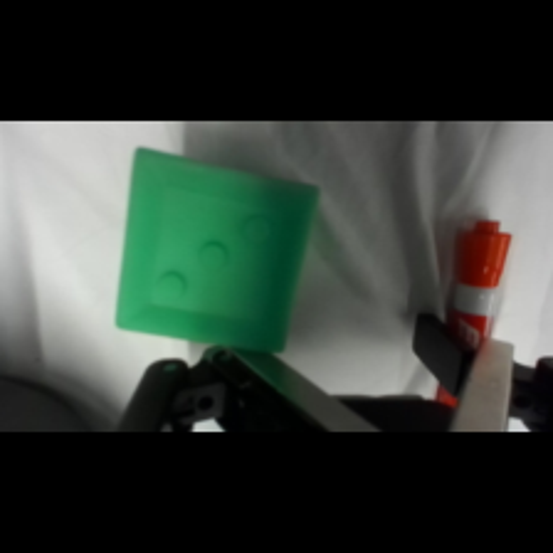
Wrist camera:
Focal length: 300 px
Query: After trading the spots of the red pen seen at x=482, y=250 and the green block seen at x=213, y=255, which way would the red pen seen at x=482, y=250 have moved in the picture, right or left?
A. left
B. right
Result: A. left
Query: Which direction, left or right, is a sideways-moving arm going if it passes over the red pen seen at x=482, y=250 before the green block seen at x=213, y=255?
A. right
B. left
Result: B. left
